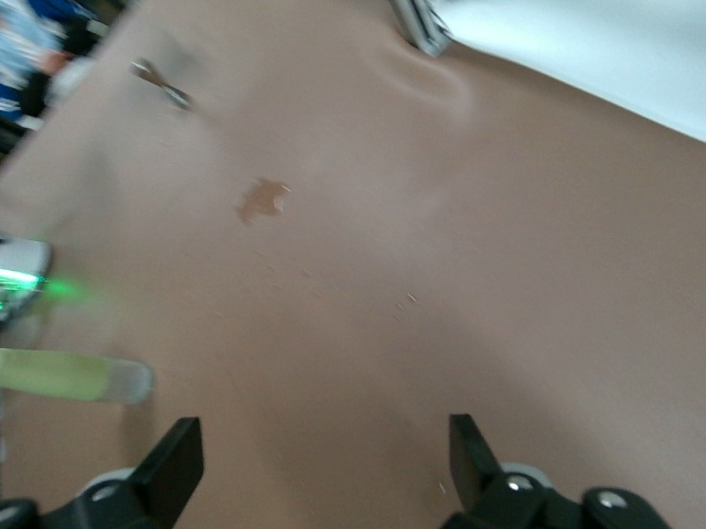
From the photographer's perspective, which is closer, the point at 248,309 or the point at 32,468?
the point at 248,309

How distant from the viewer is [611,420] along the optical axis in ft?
1.344

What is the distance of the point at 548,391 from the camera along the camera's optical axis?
0.444 m

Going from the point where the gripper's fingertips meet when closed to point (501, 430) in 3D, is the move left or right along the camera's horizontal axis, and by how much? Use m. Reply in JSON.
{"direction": "right", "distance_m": 0.166}

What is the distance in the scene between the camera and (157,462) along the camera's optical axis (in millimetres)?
117

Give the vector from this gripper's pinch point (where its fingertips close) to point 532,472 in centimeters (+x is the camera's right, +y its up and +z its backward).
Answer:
(18.8, -14.8, -26.2)

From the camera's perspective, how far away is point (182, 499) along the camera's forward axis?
130 mm

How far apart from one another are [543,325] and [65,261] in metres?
1.092

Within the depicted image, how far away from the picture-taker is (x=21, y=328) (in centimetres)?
103.5

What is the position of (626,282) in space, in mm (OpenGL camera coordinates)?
(284, -17, -444)

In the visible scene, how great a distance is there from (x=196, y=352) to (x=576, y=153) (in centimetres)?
63.7

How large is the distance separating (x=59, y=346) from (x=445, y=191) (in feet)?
2.914

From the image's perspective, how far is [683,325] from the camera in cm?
40.8

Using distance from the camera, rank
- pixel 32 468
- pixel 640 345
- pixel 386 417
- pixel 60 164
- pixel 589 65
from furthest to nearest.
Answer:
pixel 60 164, pixel 32 468, pixel 589 65, pixel 386 417, pixel 640 345

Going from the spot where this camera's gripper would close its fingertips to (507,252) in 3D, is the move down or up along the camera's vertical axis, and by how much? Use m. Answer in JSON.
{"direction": "up", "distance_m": 0.076}

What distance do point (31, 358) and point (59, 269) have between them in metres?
0.556

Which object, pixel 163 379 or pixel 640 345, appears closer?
pixel 640 345

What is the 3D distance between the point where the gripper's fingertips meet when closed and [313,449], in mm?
427

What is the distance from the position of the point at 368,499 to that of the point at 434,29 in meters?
0.679

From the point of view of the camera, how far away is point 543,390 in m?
0.447

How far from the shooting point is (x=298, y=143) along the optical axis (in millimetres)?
772

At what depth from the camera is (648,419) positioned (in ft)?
1.301

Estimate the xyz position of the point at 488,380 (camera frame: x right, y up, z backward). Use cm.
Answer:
(14.8, -12.8, -47.7)

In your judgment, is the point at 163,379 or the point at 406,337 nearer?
the point at 406,337

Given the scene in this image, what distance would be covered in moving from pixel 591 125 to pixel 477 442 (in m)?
0.521

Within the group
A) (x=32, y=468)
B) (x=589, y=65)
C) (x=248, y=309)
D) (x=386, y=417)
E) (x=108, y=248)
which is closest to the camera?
(x=386, y=417)

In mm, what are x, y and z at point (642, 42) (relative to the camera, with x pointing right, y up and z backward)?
(362, 283, -534)
